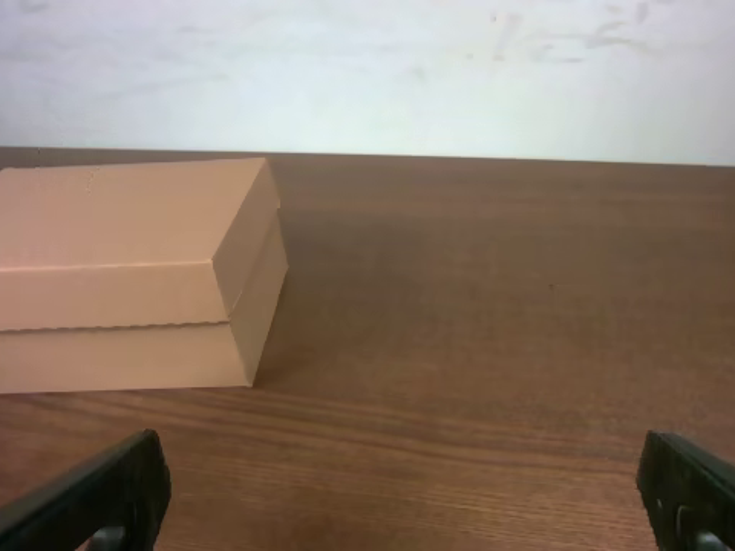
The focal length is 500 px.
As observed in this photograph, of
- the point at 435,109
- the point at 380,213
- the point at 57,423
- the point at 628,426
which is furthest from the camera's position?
the point at 435,109

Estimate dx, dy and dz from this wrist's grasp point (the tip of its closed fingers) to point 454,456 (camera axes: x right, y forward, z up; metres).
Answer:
(0.041, 0.180, -0.067)

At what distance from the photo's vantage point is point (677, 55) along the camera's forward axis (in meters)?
0.491

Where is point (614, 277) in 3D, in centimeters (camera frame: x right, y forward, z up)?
(20.3, 39.0, -0.2)

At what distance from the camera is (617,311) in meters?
0.358

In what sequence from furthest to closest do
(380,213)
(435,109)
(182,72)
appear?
(182,72) → (435,109) → (380,213)

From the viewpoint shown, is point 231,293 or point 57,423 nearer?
point 231,293

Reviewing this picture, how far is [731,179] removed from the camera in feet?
1.685

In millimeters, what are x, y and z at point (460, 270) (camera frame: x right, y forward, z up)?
(79, 417, 5)

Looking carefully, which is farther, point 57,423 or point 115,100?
point 115,100

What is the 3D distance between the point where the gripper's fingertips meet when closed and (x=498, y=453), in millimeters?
201

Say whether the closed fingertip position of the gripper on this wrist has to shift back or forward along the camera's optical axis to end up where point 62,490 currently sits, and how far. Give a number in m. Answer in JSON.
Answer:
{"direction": "back", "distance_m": 0.023}

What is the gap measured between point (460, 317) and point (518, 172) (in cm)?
26.9

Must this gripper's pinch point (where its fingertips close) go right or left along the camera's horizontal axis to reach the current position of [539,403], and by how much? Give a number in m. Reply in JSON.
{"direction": "right", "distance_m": 0.099}

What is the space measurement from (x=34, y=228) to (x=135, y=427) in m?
0.133

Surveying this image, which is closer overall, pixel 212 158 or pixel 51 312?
pixel 51 312

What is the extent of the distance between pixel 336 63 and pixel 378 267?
0.284 meters

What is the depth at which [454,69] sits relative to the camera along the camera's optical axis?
0.551 m

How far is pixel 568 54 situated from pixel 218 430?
1.627 feet

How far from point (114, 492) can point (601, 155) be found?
1.994 feet

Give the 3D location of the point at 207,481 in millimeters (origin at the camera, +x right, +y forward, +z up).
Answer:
(-86, 277, -112)

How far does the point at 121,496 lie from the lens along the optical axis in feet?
0.271

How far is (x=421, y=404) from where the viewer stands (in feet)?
1.002

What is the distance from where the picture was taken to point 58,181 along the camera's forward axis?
366mm

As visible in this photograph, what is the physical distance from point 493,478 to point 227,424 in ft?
0.522

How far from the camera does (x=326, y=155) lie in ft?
2.090

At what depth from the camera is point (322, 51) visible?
0.572 m
